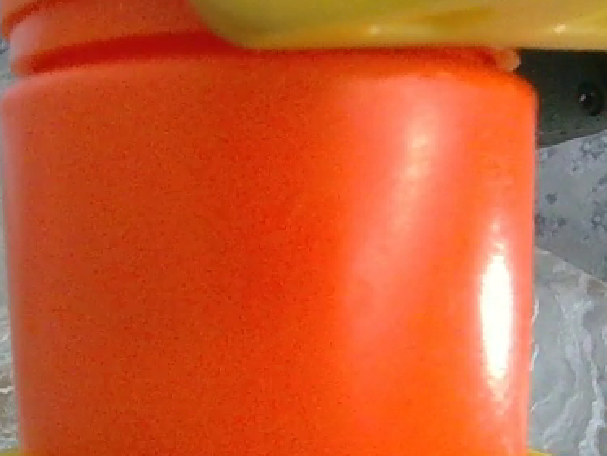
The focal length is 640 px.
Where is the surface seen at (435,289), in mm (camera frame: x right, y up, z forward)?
(10, -5, 51)

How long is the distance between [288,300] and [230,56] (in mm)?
18

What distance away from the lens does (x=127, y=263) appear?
0.158 ft

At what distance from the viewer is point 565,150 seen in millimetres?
660

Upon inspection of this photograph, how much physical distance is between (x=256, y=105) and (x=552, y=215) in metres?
0.716

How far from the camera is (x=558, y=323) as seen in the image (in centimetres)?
58.9

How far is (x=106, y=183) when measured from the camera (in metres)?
0.048

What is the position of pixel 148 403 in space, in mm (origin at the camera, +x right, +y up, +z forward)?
(-12, -14, 49)

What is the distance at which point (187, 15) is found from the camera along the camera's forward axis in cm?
4.6

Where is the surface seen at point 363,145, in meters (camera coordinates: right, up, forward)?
(0.004, 0.006, 0.047)

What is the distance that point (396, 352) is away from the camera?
1.97 inches

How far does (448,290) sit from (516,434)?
0.061ft

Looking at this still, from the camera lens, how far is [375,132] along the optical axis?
4.7 centimetres

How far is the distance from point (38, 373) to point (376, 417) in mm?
29

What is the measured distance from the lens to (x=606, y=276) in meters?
0.728

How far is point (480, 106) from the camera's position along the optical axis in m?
0.051

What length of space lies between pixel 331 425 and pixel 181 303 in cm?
1.5

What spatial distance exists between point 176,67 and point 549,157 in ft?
2.231
